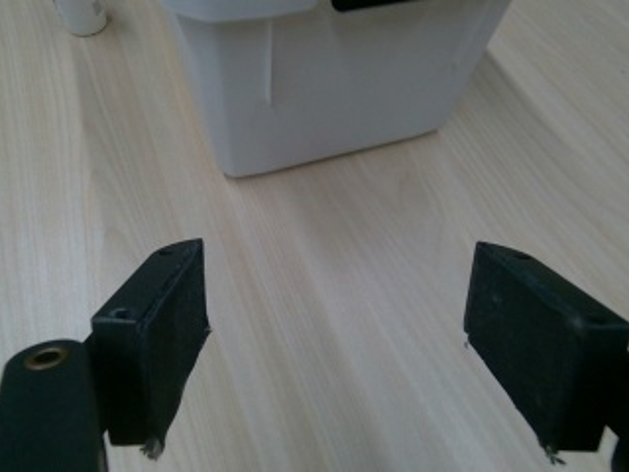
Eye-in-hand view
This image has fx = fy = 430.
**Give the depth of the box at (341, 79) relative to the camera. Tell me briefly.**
Roughly 20.9 cm.

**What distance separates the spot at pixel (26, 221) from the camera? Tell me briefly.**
Its depth is about 23.6 cm.

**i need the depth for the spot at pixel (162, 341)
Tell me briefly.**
About 7.2 cm from the camera.

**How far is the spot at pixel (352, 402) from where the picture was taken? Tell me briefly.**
It's about 20.9 cm away.

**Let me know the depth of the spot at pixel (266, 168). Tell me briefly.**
Depth: 24.9 cm.

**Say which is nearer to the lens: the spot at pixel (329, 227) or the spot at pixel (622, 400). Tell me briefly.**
I'd say the spot at pixel (622, 400).

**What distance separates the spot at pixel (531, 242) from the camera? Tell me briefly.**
That's 26.3 cm.

